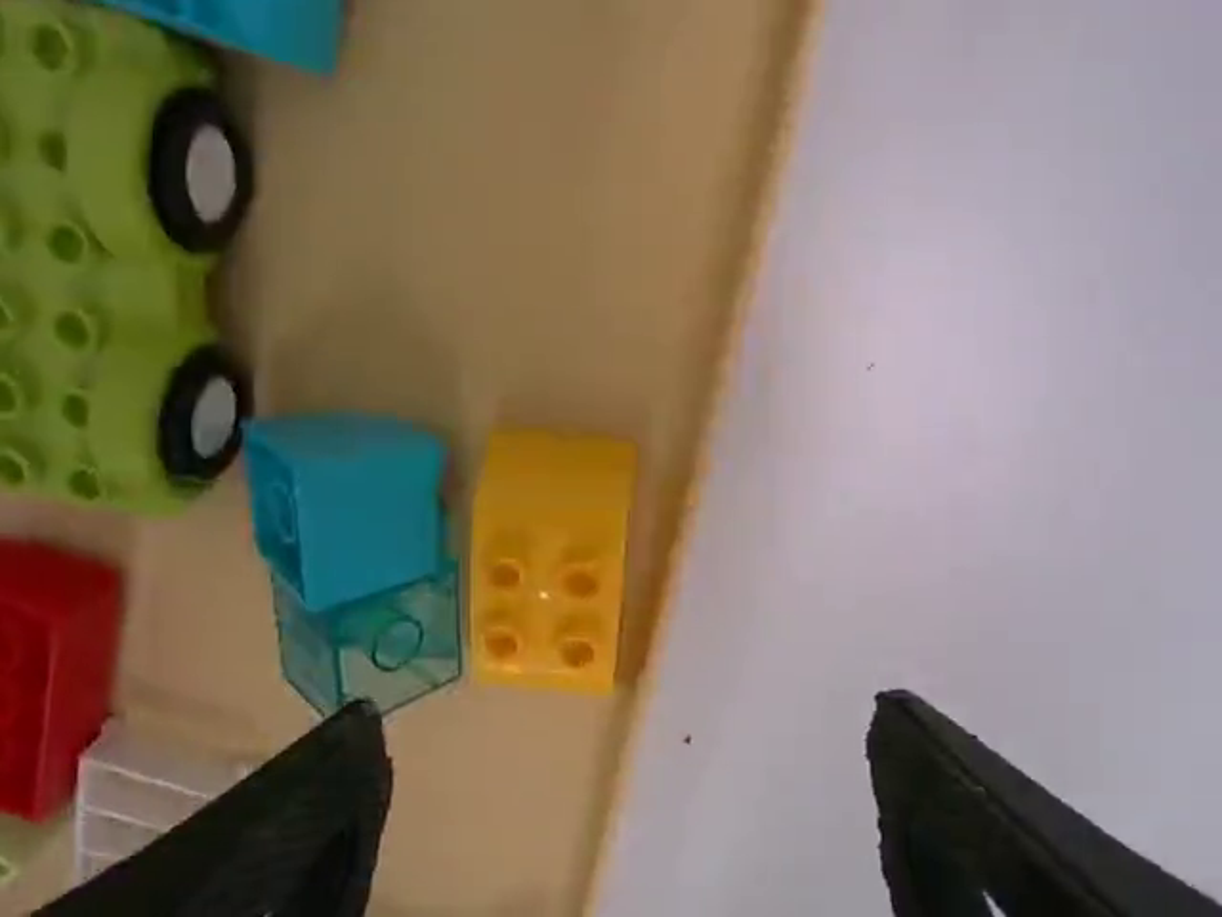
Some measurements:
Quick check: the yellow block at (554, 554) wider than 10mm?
Yes

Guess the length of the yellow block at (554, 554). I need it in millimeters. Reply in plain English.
Best guess, 57mm.

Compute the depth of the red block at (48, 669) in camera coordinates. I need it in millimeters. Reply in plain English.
Maybe 174mm.

